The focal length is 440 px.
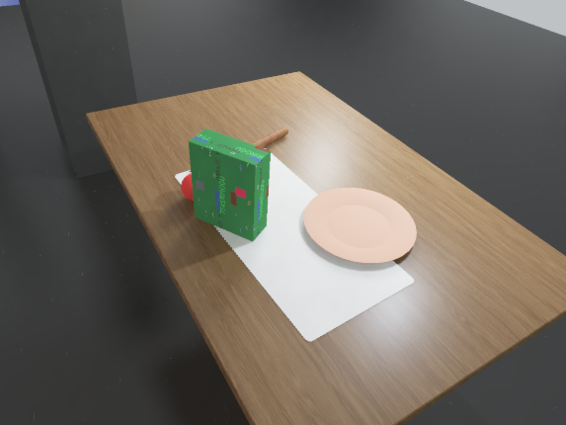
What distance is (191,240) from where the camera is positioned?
3.156 ft

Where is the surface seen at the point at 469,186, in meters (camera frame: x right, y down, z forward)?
(1.025, -0.144, 2.452)

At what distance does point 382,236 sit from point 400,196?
177 millimetres

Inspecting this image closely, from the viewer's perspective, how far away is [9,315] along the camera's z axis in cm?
162.8

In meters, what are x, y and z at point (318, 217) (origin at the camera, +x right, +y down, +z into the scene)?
(0.082, 0.013, 1.030)

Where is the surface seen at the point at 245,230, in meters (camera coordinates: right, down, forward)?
(-0.081, 0.040, 0.959)

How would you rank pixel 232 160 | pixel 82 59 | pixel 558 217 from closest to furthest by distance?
1. pixel 232 160
2. pixel 82 59
3. pixel 558 217

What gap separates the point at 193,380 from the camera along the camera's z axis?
148.9 cm

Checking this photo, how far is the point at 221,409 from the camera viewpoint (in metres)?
1.420

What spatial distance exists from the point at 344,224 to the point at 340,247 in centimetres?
8.4

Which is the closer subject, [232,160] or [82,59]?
[232,160]

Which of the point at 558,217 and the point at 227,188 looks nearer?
the point at 227,188

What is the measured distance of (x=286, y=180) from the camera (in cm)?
115.0

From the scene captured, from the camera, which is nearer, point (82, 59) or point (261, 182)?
point (261, 182)

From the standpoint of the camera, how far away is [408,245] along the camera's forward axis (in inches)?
38.30

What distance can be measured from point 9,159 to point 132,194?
1723 mm

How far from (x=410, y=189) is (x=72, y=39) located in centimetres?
158.1

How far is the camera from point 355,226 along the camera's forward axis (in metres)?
1.024

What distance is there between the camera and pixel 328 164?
1221mm

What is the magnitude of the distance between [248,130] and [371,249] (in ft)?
1.873

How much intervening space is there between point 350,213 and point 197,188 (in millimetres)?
365

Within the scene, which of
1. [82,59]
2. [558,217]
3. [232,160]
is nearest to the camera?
[232,160]

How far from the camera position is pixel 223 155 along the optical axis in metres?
0.862
